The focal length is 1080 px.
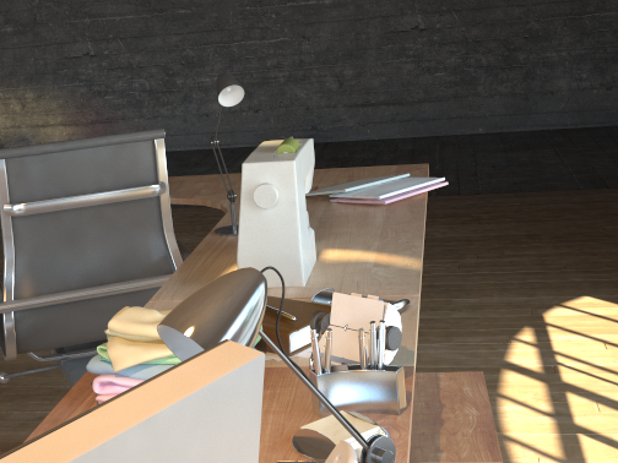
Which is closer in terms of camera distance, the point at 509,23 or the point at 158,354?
the point at 158,354

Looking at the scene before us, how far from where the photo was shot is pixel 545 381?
12.1ft

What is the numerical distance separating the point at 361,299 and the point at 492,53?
313 inches

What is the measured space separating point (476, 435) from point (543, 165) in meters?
6.10

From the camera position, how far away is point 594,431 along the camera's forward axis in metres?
3.30

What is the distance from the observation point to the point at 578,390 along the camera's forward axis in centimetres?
360

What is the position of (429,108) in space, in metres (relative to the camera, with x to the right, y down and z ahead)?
(1.05, -1.07, 9.51)

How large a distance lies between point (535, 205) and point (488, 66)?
3383 mm

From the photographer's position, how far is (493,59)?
30.7 feet

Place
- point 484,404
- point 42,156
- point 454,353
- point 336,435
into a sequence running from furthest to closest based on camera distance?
point 454,353
point 42,156
point 484,404
point 336,435

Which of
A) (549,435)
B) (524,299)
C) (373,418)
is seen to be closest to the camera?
(373,418)

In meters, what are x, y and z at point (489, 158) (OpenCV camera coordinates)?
(1.34, -0.55, 8.26)

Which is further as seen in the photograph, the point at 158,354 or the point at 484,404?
the point at 484,404

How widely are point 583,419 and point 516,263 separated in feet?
5.74

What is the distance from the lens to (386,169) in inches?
138

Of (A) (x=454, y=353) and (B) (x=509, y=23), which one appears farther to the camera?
(B) (x=509, y=23)

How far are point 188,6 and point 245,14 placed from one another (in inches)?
20.9

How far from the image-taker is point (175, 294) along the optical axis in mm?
2258

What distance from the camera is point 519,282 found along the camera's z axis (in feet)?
15.7

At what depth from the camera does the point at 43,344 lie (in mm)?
2727

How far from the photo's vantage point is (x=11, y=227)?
8.72 feet

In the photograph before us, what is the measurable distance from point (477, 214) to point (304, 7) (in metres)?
3.93

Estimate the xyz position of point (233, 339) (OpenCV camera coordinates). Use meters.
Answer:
(-0.05, 0.08, 0.78)
